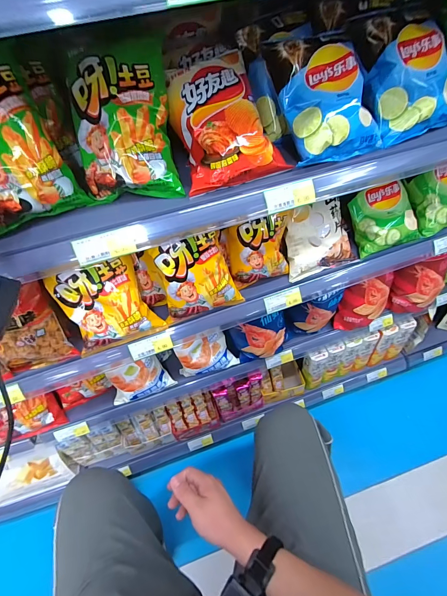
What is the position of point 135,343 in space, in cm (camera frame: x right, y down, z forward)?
(-17.6, 9.1, 59.6)

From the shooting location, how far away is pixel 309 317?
779 mm

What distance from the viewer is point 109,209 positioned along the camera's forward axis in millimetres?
475

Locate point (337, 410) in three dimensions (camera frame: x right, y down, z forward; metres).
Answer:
(0.622, 0.612, 1.620)

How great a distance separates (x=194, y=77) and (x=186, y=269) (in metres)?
0.293

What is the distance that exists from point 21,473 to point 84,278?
0.769 metres

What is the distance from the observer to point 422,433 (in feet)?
5.100

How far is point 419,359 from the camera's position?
1159 millimetres

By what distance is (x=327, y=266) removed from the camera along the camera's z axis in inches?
25.86

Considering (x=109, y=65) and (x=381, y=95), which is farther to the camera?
(x=381, y=95)

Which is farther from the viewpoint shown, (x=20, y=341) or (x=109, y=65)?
(x=20, y=341)

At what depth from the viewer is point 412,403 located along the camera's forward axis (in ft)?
4.951

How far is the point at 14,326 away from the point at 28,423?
1.215ft

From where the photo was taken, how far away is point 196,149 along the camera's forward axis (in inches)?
18.00

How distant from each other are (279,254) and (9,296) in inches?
17.53

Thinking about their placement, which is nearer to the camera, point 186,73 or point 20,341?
point 186,73

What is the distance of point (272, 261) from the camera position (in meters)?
0.598

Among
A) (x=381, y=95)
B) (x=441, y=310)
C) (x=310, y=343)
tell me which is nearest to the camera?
(x=381, y=95)

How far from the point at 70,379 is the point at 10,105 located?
0.614 metres

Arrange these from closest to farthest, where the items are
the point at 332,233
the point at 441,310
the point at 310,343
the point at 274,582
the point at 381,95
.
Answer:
the point at 274,582 < the point at 381,95 < the point at 332,233 < the point at 310,343 < the point at 441,310

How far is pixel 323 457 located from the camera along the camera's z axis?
56.5cm

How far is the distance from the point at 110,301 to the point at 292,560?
1.568ft

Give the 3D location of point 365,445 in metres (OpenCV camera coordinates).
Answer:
(0.764, 0.795, 1.599)
